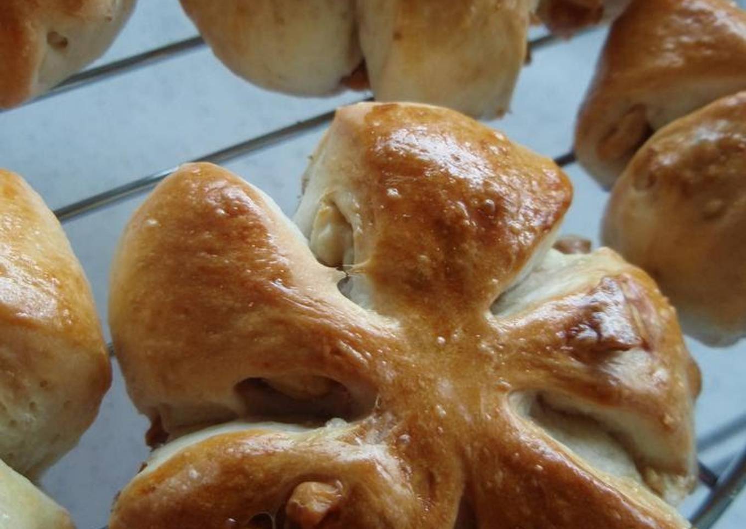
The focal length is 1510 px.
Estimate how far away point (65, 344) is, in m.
0.238
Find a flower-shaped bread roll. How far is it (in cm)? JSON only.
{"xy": [395, 345], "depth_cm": 24.0}
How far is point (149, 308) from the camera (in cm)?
24.4
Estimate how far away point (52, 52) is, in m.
0.276
